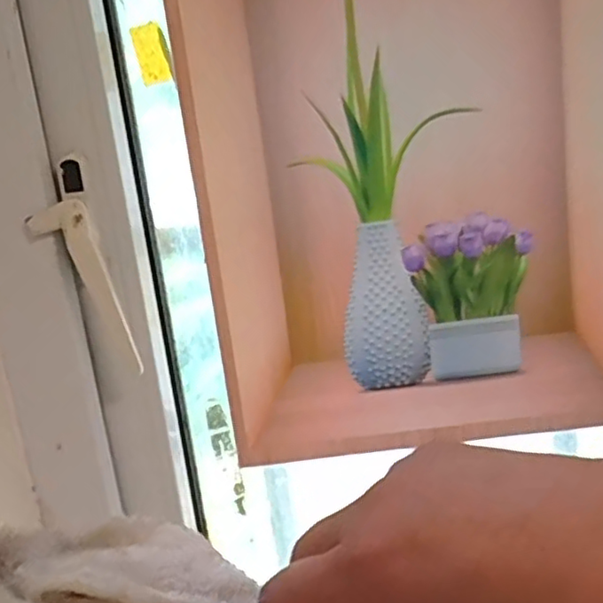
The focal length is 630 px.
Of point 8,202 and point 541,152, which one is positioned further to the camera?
point 541,152

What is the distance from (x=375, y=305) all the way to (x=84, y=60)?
246mm

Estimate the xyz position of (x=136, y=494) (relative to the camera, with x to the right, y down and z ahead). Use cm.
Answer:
(-11.5, 13.5, 44.3)

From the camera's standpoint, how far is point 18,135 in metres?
0.379

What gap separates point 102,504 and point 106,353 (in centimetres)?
10.6

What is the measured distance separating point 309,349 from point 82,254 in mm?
168

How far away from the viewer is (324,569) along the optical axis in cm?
18.6

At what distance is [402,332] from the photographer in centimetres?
45.4

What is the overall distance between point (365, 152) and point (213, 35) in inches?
4.82

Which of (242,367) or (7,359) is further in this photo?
(242,367)

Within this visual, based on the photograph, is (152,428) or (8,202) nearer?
(8,202)

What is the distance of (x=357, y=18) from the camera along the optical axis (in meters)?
0.406

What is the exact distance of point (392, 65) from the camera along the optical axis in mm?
415

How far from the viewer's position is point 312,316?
0.448m

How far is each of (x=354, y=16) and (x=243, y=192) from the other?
0.436ft

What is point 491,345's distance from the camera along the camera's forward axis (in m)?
0.453

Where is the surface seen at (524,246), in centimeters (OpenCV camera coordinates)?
(15.4, -3.8, 43.7)

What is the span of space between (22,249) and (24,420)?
0.114 m

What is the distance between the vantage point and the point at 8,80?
1.216 feet

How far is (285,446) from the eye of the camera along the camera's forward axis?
47.0 centimetres

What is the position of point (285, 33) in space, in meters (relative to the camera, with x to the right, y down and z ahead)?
(-0.010, -0.171, 0.406)
